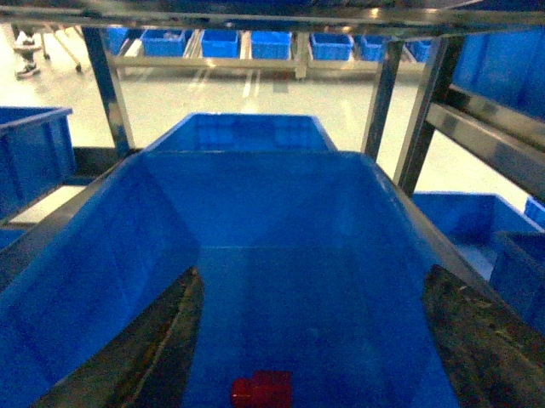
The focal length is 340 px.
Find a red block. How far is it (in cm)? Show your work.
Location: (262, 392)
Endpoints: (232, 389), (291, 389)
Span in pixels = 291 - 232 = 59 px
Real span ≈ 5.4 cm
Distance = focal length * real span / span in pixels = 340 * 5.4 / 59 = 31.1 cm
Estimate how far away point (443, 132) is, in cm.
74.2
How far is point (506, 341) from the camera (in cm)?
7.2
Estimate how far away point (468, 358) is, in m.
0.077
